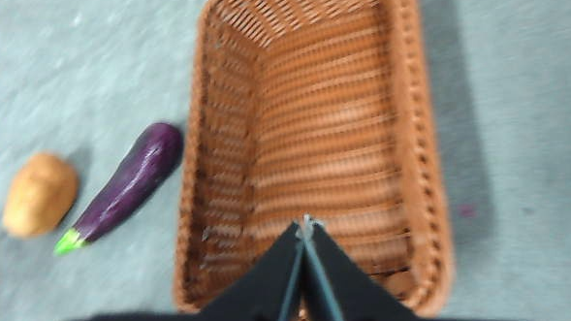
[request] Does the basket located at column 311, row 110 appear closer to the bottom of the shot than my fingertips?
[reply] No.
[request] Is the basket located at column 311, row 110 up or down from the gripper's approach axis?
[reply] Go down.
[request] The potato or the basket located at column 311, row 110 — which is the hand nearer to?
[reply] The basket sits closer.
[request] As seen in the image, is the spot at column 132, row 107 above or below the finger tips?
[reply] The spot at column 132, row 107 appears above the finger tips in the image.
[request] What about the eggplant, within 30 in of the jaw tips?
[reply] yes
